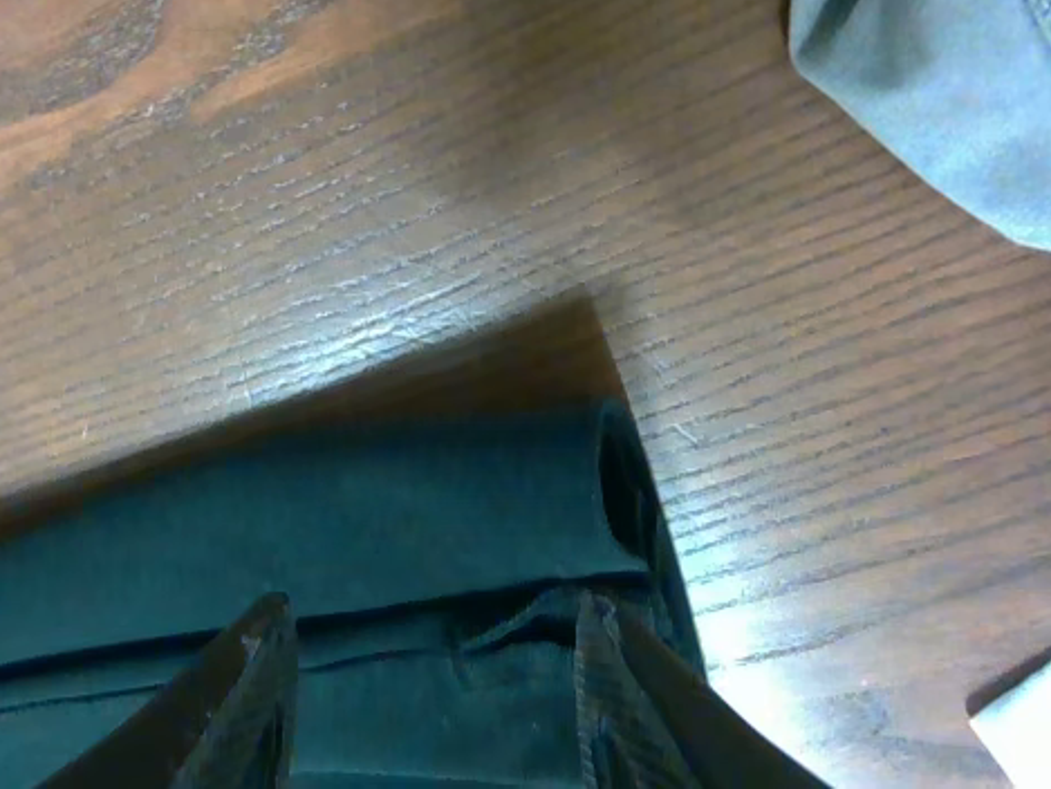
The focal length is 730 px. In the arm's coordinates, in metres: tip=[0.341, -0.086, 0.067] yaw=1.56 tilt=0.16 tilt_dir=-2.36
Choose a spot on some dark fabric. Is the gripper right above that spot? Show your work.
Dark fabric: at (420, 527)
Spot straight below the gripper: (470, 448)
Offset right in the image ≈ -0.011 m
Offset up in the image ≈ -0.018 m
Image right, in the arm's axes = (cos(yaw), sin(yaw)) = (cos(1.56), sin(1.56)) = (0.011, 1.000)
Image up, in the arm's axes = (-sin(yaw), cos(yaw)) = (-1.000, 0.011)
Move = offset right × image right + offset up × image up = -0.011 × (0.011, 1.000) + (-0.018) × (-1.000, 0.011) = (0.018, -0.011) m
Target = tip + move = (0.341, -0.086) + (0.018, -0.011) = (0.359, -0.097) m
Distance to move = √(0.018² + (-0.011)²) = 0.021 m
Lined up (within 0.02 m)? 0.021 ≥ 0.02, so no
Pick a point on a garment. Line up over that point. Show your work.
Garment: at (996, 75)
Spot straight below the gripper: (470, 448)
Offset right in the image ≈ 0.079 m
Offset up in the image ≈ 0.073 m
Image right, in the arm's axes = (cos(yaw), sin(yaw)) = (cos(1.56), sin(1.56)) = (0.011, 1.000)
Image up, in the arm's axes = (-sin(yaw), cos(yaw)) = (-1.000, 0.011)
Move = offset right × image right + offset up × image up = 0.079 × (0.011, 1.000) + 0.073 × (-1.000, 0.011) = (-0.072, 0.080) m
Target = tip + move = (0.341, -0.086) + (-0.072, 0.080) = (0.269, -0.006) m
Distance to move = √((-0.072)² + 0.080²) = 0.108 m
Already lined up (within 0.02 m)? 0.108 ≥ 0.02, so no
